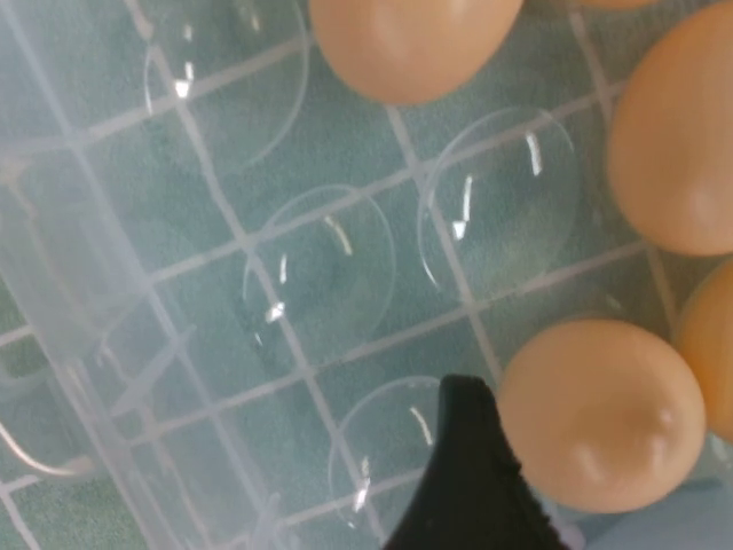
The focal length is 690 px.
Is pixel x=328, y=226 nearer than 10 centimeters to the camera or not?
no
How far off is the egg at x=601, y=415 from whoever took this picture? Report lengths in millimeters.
Its depth is about 147 millimeters.
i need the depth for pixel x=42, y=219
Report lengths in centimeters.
Roughly 18.2 centimeters.
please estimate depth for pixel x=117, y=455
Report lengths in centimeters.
Roughly 19.5 centimeters.
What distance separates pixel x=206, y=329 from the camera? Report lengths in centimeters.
18.6 centimeters, roughly.
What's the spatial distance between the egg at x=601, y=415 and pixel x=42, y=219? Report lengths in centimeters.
Close to 14.5 centimeters.
